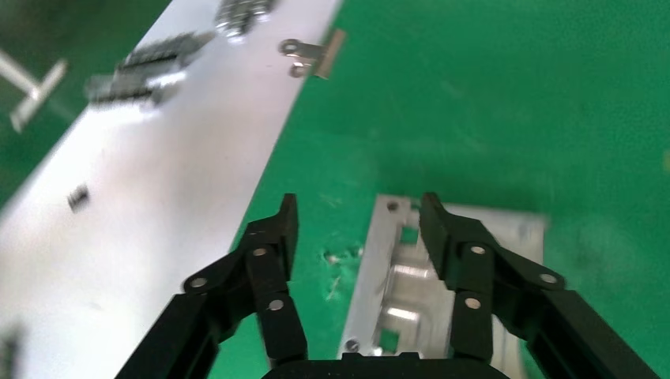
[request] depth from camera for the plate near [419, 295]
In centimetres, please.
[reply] 21.1 cm
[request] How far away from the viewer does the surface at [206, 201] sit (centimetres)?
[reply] 41.2 cm
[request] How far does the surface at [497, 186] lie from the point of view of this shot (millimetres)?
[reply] 239 mm
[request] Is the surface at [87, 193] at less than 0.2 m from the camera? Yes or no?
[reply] no
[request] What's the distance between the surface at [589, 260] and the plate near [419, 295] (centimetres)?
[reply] 10.3 cm
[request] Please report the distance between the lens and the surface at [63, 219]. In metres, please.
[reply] 0.449 m
